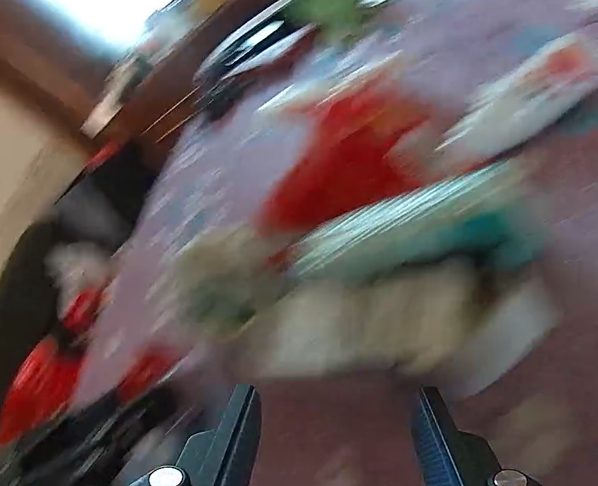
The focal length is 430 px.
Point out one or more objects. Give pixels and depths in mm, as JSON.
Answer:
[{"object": "box", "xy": [397, 327], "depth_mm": 131}]

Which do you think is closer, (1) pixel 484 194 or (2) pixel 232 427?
(2) pixel 232 427

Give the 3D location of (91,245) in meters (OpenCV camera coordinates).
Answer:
(-0.685, -0.004, 1.308)

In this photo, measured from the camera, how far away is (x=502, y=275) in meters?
0.126

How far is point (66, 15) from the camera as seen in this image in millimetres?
1181

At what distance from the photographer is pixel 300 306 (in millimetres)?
166

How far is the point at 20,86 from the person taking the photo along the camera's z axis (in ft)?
4.209

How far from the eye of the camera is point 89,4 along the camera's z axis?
112.7 cm

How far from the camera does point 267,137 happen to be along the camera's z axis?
0.394 meters

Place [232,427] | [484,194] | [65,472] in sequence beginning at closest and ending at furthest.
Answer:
1. [232,427]
2. [484,194]
3. [65,472]

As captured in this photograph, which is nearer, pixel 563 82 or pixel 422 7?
pixel 563 82

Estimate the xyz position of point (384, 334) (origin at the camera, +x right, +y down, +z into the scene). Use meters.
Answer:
(0.027, 0.029, 0.133)

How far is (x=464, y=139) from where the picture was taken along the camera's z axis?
185mm

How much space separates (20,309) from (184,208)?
1.117 metres

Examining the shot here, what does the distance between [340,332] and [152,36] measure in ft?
3.538

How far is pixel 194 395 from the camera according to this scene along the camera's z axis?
0.250m

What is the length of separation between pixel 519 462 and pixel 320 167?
13.6 centimetres

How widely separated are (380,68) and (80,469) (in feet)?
0.883
